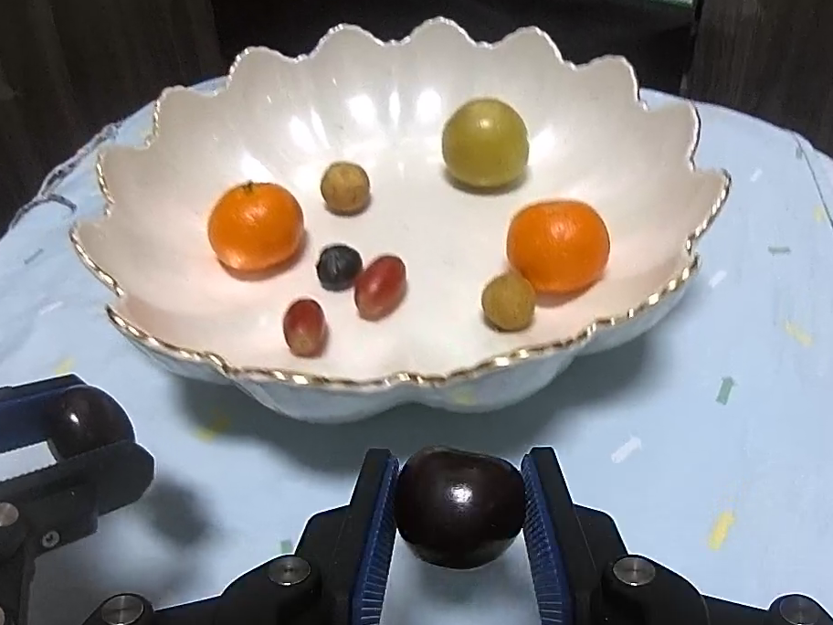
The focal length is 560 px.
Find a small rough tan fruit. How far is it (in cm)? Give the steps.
Pixel: (508, 299)
Edges: (508, 272), (508, 332)
Size in the image = 332 - 272 = 60 px
Physical size ≈ 2.3 cm
Depth = focal length · physical size / size in the image = 560 · 2.3 / 60 = 21.5 cm
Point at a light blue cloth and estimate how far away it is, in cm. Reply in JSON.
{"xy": [767, 443], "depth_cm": 19.1}
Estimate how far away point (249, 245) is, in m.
0.24
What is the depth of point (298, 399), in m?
0.15
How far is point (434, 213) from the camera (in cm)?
28.4
